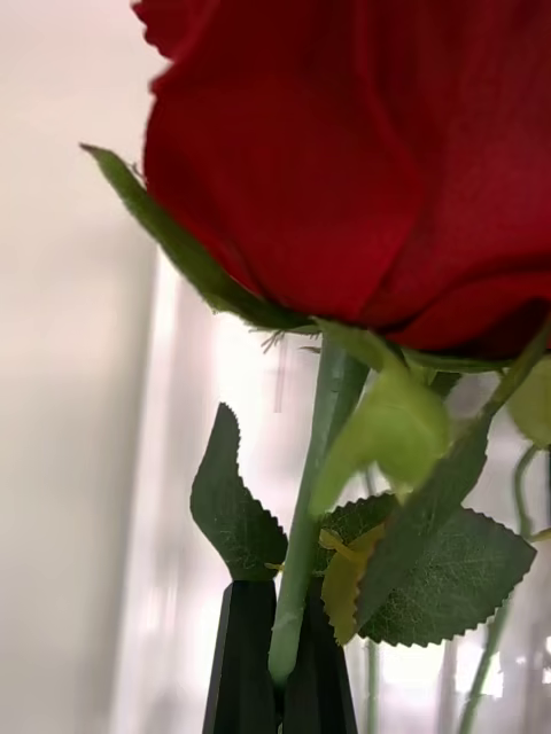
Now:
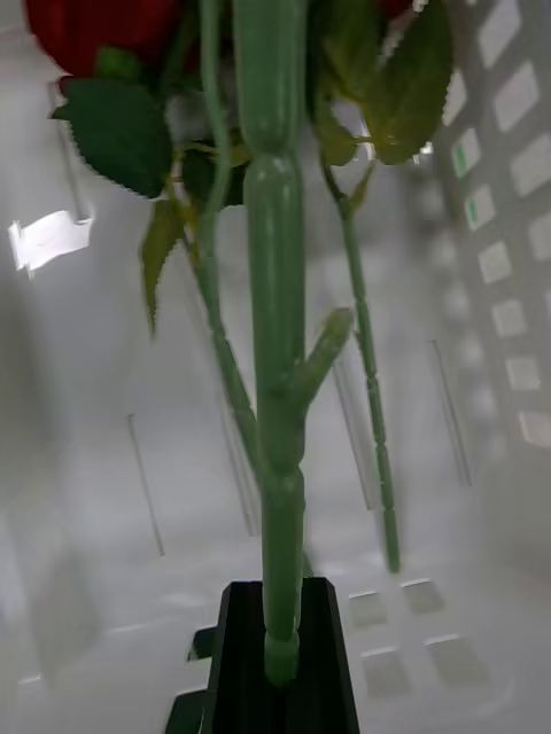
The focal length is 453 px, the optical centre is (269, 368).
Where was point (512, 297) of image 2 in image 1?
out of view
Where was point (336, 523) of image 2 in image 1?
out of view
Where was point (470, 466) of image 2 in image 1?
out of view
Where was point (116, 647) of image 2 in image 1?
out of view
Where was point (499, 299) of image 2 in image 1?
out of view
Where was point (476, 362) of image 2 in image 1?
out of view
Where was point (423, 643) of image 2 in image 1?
out of view
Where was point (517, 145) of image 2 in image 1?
out of view
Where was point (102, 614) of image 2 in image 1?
out of view
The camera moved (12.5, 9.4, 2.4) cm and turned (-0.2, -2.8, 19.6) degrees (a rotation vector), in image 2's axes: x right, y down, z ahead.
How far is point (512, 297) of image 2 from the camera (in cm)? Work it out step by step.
In image 1: out of view, so can't triangulate
Depth by eye ≈ 19.1 cm
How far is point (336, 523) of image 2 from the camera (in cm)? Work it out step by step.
In image 1: out of view, so can't triangulate
Depth by eye ≈ 22.5 cm
